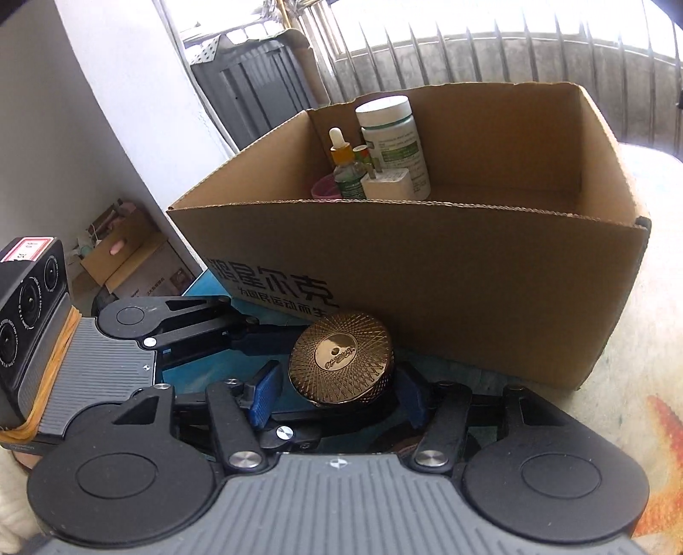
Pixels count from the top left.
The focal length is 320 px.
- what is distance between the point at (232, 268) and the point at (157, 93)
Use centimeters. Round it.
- 83 centimeters
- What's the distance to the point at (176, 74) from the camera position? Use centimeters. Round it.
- 69 centimeters
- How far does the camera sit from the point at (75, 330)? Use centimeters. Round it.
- 14 centimeters
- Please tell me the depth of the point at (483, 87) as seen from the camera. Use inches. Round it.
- 8 inches
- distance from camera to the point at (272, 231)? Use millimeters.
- 170 millimeters
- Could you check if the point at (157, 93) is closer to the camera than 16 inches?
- no
